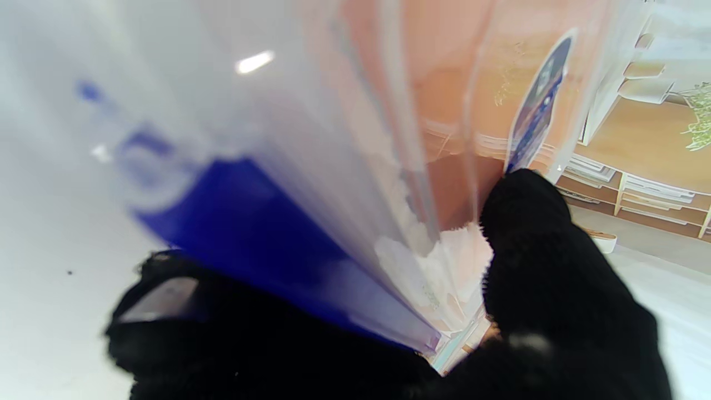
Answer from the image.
[request] Is pixel 51,136 in excess of 1 inch from the lens?
(A) Yes
(B) No
[reply] (A) Yes
[request] What's the depth to pixel 624,174?
(A) 48.9 inches
(B) 23.6 inches
[reply] (B) 23.6 inches
[request] Can you estimate how far pixel 624,174 is from pixel 80,143?
(A) 32.1 inches
(B) 55.8 inches
[reply] (A) 32.1 inches
[request] For this image, determine the depth of pixel 80,143.
(A) 2.9 inches
(B) 6.2 inches
[reply] (A) 2.9 inches
[request] What's the distance from my viewpoint to pixel 102,265?
(A) 1.7 inches
(B) 3.7 inches
(C) 0.8 inches
(D) 8.1 inches
[reply] (B) 3.7 inches
[request] How far is pixel 42,46 from me, looking through this camera?
(A) 2.4 inches
(B) 1.2 inches
[reply] (A) 2.4 inches
[request] Of the two, pixel 673,264 and pixel 107,295, which one is farther back?
(A) pixel 107,295
(B) pixel 673,264
[reply] (B) pixel 673,264
[request] distance pixel 102,265 and pixel 673,264
(A) 58.1 inches
(B) 28.0 inches
[reply] (B) 28.0 inches
